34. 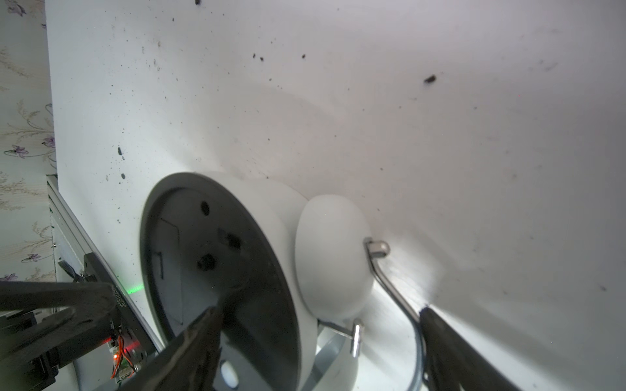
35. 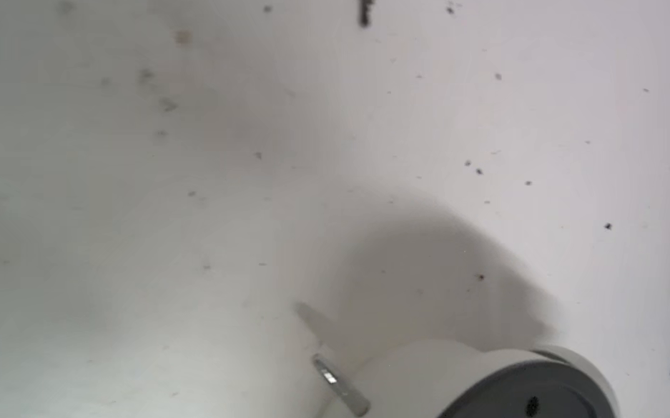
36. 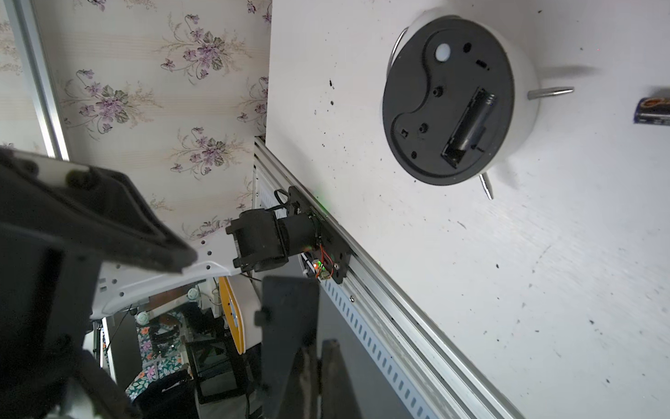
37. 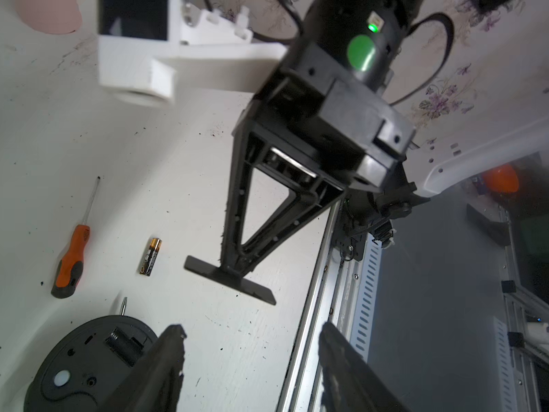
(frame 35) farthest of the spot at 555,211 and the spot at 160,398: the spot at 555,211
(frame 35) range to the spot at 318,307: 16.3 cm
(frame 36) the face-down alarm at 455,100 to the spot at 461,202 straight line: 10.4 cm
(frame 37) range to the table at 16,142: 28.9 cm
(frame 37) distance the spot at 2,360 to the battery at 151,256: 17.3 cm
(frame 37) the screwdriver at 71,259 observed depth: 25.9 cm
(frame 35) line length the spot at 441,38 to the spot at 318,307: 10.2 cm
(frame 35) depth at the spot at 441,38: 18.1 cm
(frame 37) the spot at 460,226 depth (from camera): 67.1 cm
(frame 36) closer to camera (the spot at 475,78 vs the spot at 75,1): the spot at 475,78
